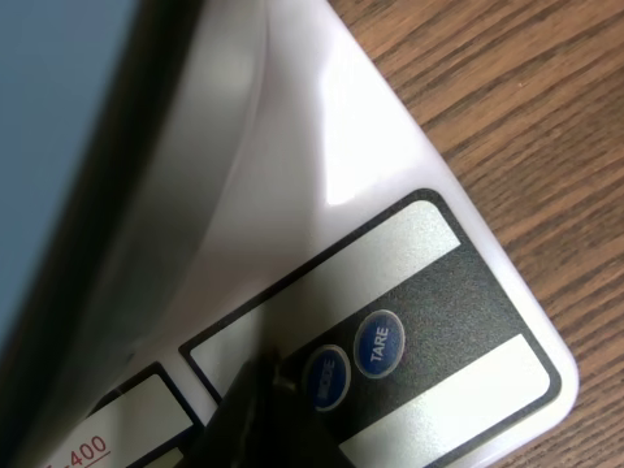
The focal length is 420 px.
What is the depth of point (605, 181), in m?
0.106
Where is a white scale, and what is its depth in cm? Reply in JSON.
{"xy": [347, 238], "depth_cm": 9.4}
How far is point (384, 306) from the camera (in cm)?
9.4
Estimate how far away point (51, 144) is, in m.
0.098
